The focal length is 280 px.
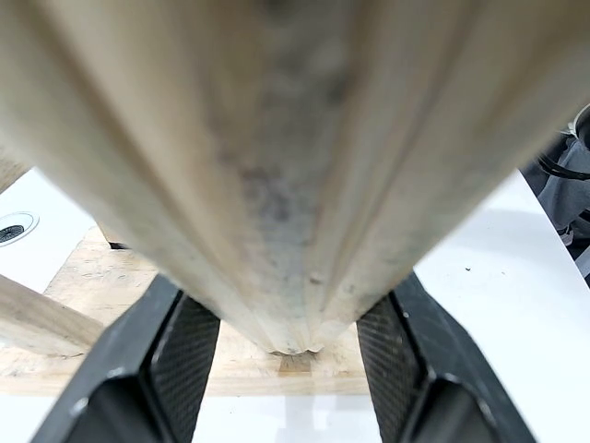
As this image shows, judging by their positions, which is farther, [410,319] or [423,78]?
[410,319]

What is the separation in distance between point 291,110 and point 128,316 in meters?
0.055

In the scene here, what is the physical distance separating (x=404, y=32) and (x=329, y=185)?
0.020 m

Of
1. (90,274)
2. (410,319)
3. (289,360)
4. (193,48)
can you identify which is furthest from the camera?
(90,274)

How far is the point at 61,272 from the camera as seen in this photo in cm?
24.3

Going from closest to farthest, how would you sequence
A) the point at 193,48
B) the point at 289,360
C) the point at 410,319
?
the point at 193,48 → the point at 410,319 → the point at 289,360

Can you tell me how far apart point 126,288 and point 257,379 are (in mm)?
125

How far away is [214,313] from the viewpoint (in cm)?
7.7

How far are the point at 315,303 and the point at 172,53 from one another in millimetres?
55

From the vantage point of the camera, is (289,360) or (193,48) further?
(289,360)

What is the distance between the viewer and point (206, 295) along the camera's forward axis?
6.7 centimetres

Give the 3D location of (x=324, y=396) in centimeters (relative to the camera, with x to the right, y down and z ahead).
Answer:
(1.6, 8.6, 15.1)

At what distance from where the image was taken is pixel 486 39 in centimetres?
3.1

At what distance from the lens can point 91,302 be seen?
7.98 inches

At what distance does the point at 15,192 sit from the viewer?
0.330m

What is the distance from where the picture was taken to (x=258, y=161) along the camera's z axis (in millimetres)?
39

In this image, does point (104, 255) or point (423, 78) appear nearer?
point (423, 78)

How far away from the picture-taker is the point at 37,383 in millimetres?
168

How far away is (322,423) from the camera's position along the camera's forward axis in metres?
0.154

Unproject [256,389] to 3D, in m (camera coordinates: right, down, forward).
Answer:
(-0.021, 0.086, 0.158)

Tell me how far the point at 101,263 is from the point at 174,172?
241 mm

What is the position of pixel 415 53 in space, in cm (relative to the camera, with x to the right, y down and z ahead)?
(1.4, -2.1, 3.2)
